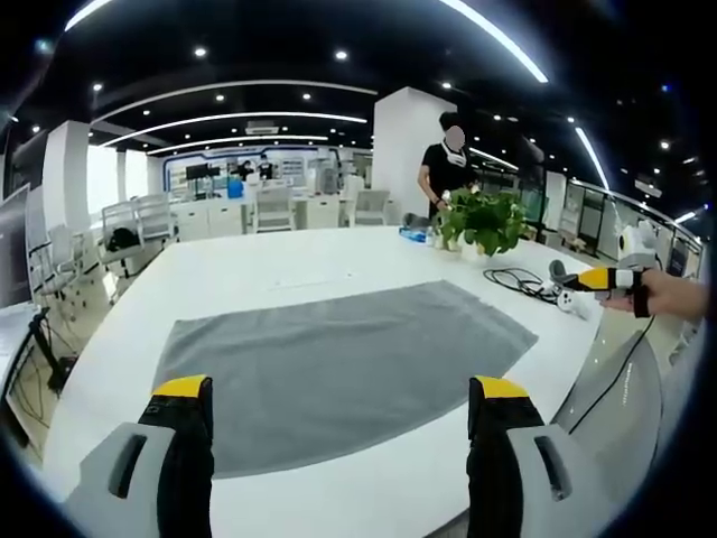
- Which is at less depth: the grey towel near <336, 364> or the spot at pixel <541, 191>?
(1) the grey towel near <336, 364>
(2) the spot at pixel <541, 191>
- 1
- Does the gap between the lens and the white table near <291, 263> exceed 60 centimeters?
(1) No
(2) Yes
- 2
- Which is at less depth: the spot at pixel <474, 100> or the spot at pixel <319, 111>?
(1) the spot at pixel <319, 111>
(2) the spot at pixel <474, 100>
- 2
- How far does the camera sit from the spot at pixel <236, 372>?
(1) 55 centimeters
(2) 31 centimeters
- 2
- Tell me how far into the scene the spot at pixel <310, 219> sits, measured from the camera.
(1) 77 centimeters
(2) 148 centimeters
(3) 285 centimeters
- 3
